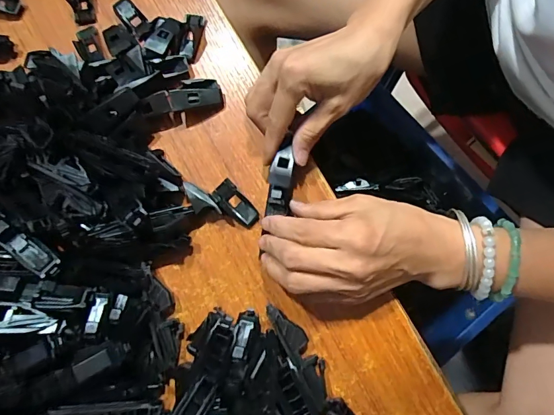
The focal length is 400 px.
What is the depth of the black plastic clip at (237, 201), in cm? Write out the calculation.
Endpoints: (217, 186), (253, 226)
Real span ≈ 4.3 cm
Span in pixels = √((253 − 217)² + (226 − 186)²) = 54 px
Distance from the camera = focal length × real span / span in pixels = 400 × 4.3 / 54 = 31.9 cm
